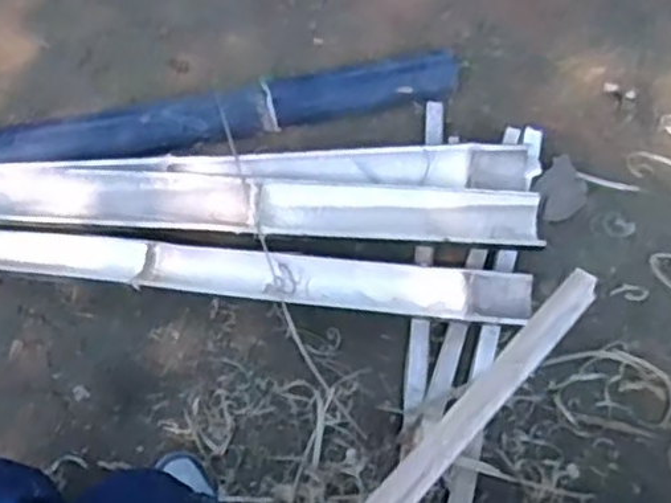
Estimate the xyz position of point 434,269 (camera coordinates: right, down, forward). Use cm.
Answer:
(14.5, 2.6, 123.9)

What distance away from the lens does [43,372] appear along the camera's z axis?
1.180 m

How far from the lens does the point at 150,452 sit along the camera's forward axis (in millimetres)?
1117

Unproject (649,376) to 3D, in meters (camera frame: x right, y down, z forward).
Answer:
(0.437, 0.175, 1.198)

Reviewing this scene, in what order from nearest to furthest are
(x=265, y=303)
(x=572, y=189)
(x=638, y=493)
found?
(x=638, y=493)
(x=265, y=303)
(x=572, y=189)

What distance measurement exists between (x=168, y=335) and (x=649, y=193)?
0.802m

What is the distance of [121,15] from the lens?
1621 mm

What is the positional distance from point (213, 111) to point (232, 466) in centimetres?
59.4

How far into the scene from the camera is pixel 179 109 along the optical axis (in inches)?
55.19

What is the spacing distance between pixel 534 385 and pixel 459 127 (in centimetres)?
50.2

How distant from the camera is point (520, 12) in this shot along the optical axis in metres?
1.659

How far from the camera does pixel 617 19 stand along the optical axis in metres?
1.648

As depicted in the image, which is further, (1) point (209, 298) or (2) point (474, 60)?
(2) point (474, 60)

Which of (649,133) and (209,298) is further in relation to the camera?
(649,133)

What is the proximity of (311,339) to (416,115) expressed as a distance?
0.482 m

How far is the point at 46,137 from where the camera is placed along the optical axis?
1364 millimetres

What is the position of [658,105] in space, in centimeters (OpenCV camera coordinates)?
(56.9, -25.8, 151.5)

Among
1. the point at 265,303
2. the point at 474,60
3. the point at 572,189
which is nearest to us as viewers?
the point at 265,303

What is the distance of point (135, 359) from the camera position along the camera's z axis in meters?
1.199

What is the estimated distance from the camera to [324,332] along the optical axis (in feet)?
3.998

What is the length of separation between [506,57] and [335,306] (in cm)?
64.5

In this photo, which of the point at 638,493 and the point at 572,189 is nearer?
the point at 638,493

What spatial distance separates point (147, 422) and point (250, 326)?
202mm
